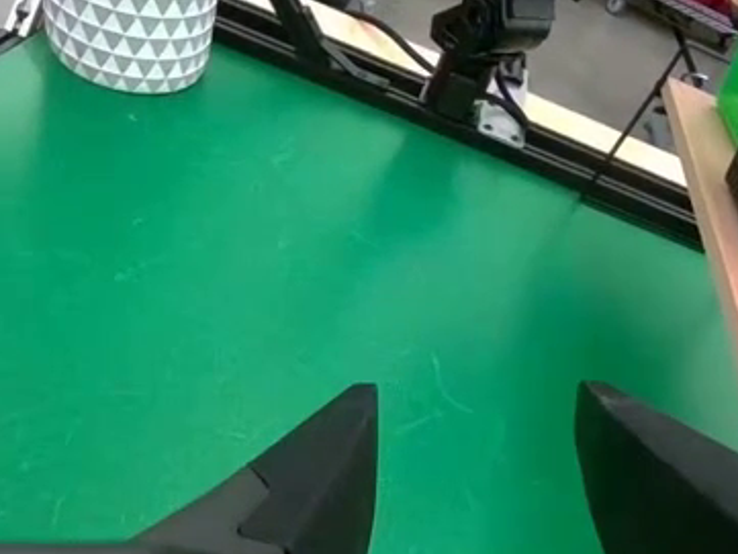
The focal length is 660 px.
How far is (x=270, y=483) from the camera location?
7.0 centimetres

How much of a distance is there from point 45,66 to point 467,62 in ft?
1.173

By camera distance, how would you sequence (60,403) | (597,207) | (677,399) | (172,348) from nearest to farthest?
(60,403) < (172,348) < (677,399) < (597,207)

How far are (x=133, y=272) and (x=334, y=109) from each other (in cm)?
29.0

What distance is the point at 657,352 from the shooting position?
1.724ft

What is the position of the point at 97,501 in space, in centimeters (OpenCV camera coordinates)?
(-12.6, 10.5, 31.4)

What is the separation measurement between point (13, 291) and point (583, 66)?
3551 millimetres

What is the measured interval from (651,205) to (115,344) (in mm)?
533

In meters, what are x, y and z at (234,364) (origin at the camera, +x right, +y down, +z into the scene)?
(-0.078, 0.052, 0.394)

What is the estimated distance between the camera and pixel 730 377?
0.533 metres

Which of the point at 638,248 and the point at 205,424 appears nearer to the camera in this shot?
the point at 205,424

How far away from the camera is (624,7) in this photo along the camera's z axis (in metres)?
4.578

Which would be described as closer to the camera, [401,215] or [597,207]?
[401,215]

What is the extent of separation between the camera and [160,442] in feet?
1.133

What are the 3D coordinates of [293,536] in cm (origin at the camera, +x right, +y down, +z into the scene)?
(-0.7, 2.3, 5.9)

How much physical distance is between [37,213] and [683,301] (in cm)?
52.7

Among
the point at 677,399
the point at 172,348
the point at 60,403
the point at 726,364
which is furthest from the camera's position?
the point at 726,364

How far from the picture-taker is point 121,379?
0.366 meters

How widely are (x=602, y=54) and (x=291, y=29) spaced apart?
355.8 centimetres

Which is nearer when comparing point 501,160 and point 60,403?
point 60,403

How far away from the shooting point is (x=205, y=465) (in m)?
0.343

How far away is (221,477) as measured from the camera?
1.119 feet

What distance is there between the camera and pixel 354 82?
66.0cm
